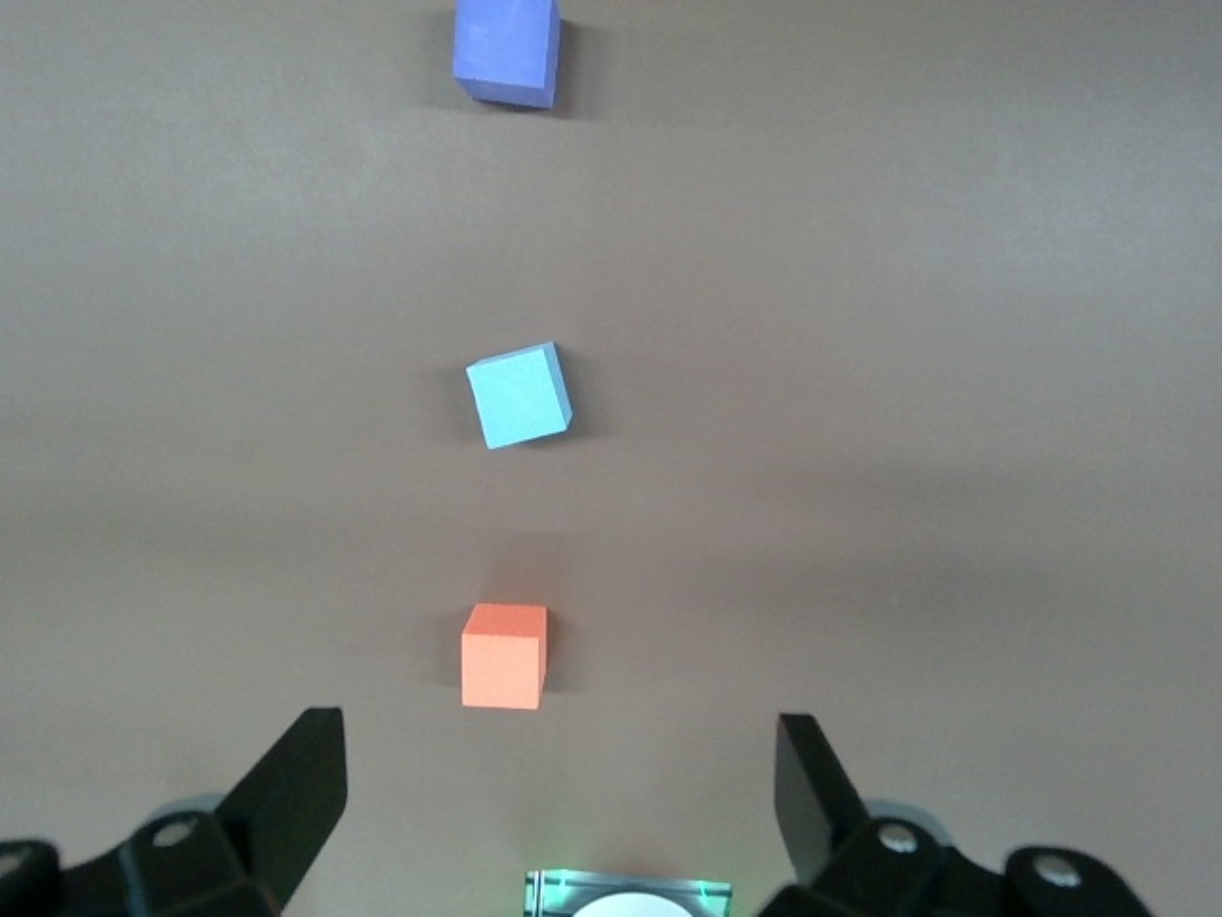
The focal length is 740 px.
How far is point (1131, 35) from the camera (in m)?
0.519
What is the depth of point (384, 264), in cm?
56.1
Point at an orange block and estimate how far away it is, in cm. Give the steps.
Position in the image: (503, 635)
Opposite edges: (502, 707), (505, 606)
Span in the image = √((505 - 502)² + (707 - 606)²) = 101 px
Actual span ≈ 8.1 cm
Distance = focal length × actual span / span in the image = 740 × 8.1 / 101 = 59.3 cm
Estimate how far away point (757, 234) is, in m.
0.554
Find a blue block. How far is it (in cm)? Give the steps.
Position in the image: (506, 39)
Opposite edges: (455, 49), (556, 55)
Span in the image = √((556 - 455)² + (55 - 49)²) = 101 px
Actual span ≈ 6.5 cm
Distance = focal length × actual span / span in the image = 740 × 6.5 / 101 = 47.6 cm
